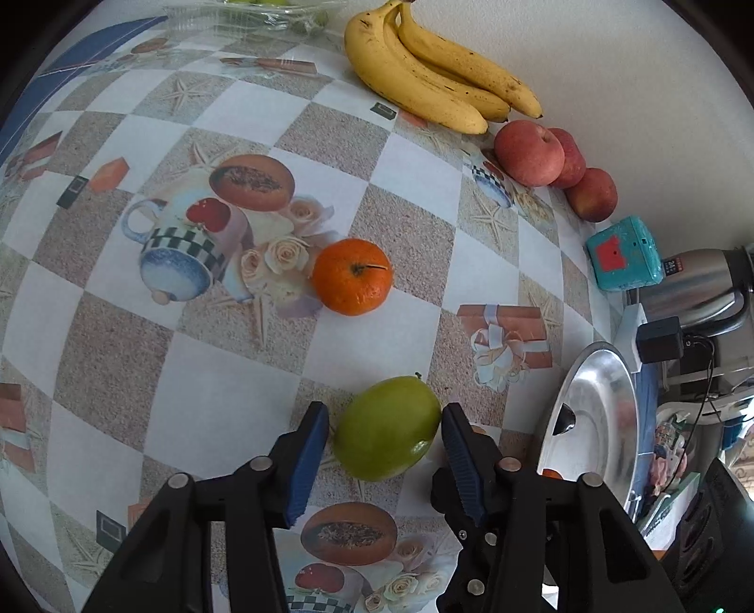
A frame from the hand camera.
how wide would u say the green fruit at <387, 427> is About 0.049 metres.
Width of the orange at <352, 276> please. Roughly 0.036 metres.
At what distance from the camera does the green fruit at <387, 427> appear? Estimated at 0.107 metres.
